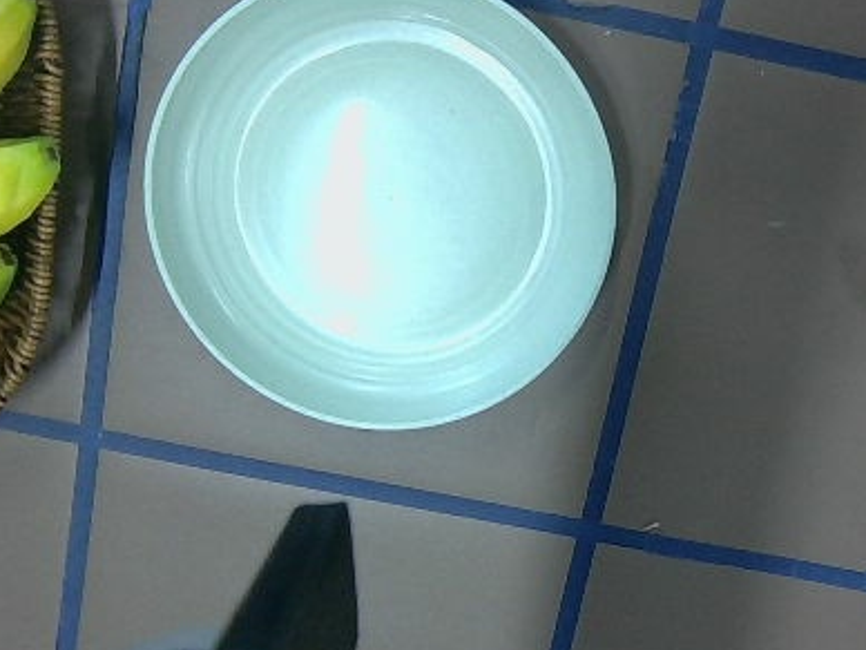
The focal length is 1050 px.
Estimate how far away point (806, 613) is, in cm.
50.9
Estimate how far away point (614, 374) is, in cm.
48.0
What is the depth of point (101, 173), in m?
0.458
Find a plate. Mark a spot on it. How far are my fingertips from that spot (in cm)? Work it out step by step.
Where the fingertips would meet: at (664, 522), depth ≈ 15.9 cm
Plate: at (380, 182), depth ≈ 45.2 cm
Ahead = object depth − fingertip depth = 45.2 − 15.9 = 29.3 cm
Right of the fingertips ≈ -10.2 cm
Down from the fingertips ≈ -7.6 cm
Distance = √(ahead² + right² + down²) = √(29.3² + (-10.2)² + (-7.6)²) = 31.9 cm
